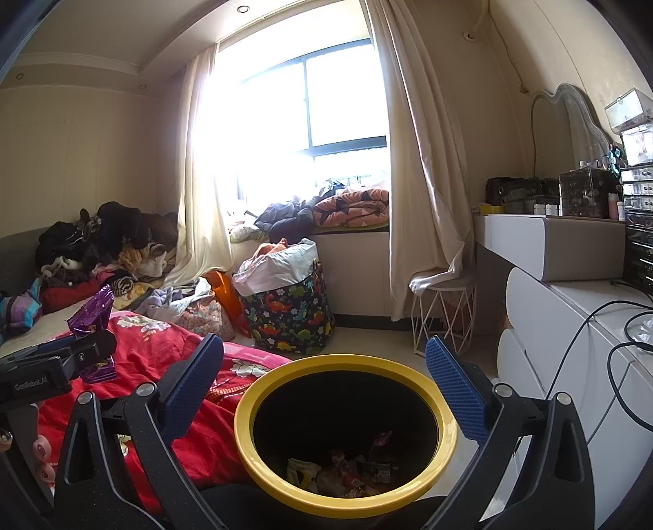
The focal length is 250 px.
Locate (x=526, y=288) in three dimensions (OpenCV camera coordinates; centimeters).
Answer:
(51.0, 5.2, 48.0)

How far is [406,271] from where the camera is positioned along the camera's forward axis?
4.288 ft

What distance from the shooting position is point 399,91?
1.101m

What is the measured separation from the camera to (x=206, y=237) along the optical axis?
1.854 m

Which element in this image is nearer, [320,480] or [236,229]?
[320,480]

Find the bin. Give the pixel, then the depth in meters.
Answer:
[245,432], 0.225 meters

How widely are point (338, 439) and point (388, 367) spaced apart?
174 millimetres

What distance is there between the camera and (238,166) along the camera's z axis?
257.1 centimetres

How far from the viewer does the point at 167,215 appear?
78.77 inches

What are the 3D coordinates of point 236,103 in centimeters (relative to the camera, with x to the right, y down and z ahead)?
(-107.6, -199.4, 242.7)

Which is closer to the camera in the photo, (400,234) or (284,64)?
(400,234)

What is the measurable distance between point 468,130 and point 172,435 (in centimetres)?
161.7

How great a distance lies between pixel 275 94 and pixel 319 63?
62.8 centimetres

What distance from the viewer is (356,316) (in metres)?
1.662

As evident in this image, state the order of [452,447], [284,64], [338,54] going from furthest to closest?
1. [284,64]
2. [338,54]
3. [452,447]

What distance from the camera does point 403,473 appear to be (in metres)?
0.278

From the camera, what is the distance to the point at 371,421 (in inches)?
14.55

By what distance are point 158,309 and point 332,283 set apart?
1152 mm
